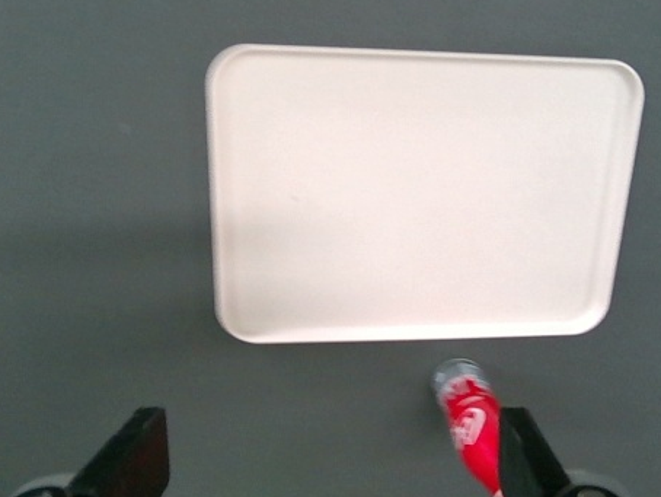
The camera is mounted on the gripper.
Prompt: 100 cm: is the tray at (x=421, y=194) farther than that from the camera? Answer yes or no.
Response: No.

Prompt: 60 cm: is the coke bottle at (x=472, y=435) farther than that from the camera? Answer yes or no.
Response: No.

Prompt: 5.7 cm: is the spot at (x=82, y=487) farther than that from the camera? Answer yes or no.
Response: Yes.

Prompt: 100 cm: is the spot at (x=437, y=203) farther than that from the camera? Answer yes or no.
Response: No.

